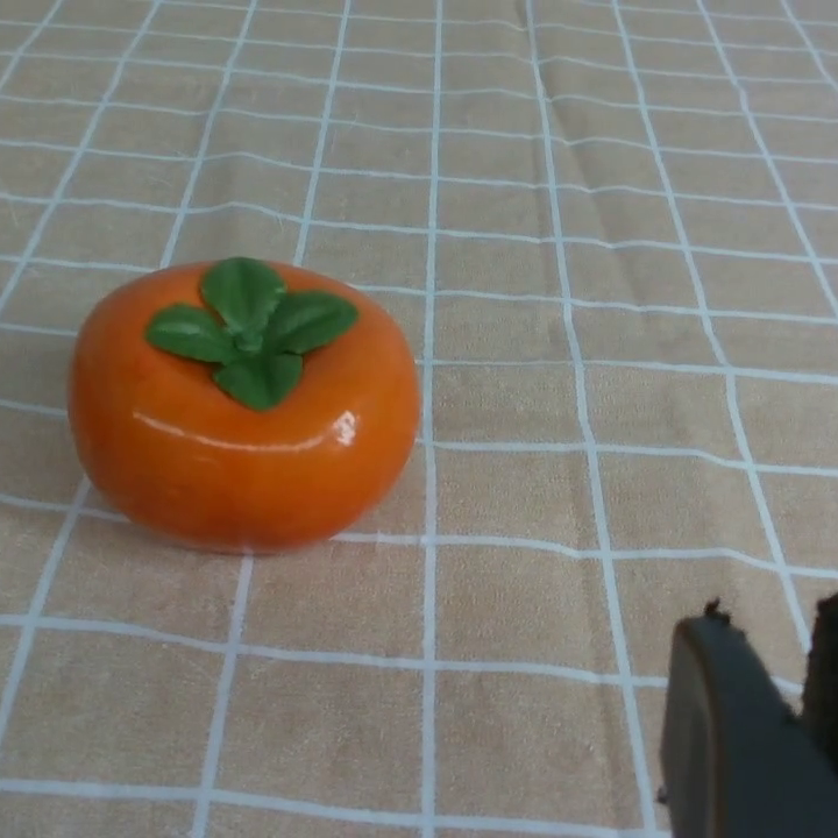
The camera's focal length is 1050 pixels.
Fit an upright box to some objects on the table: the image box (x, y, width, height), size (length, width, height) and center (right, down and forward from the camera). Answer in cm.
- orange persimmon: [69, 257, 351, 297], [8.2, 6.2, 5.9], [-4.4, 0.4, 26.6] cm

